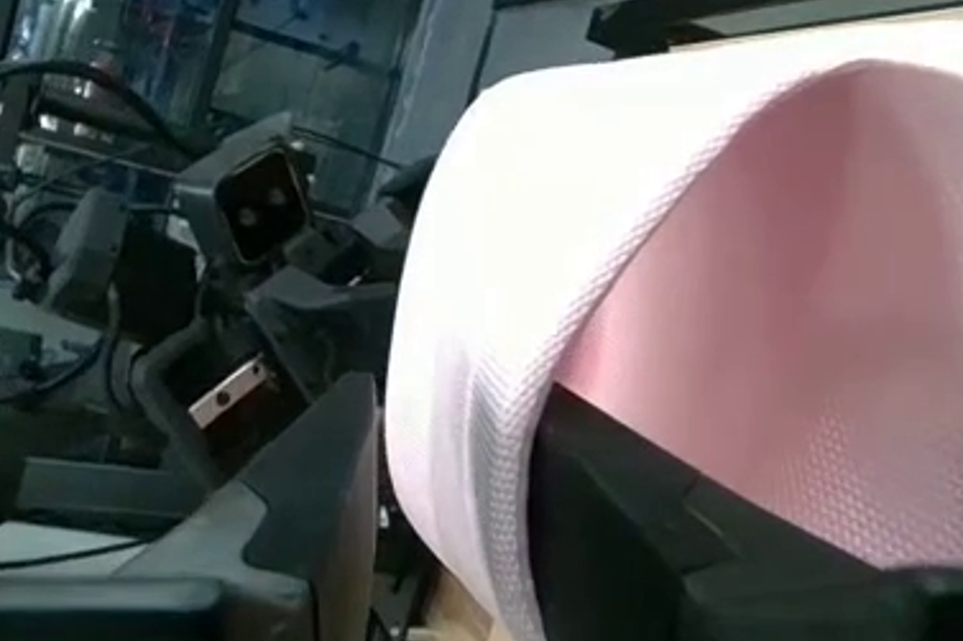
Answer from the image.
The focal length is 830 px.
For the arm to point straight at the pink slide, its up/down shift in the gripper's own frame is 1.4 cm up.
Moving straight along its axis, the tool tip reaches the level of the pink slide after 2.9 cm.
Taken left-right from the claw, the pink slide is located 5.8 cm right.
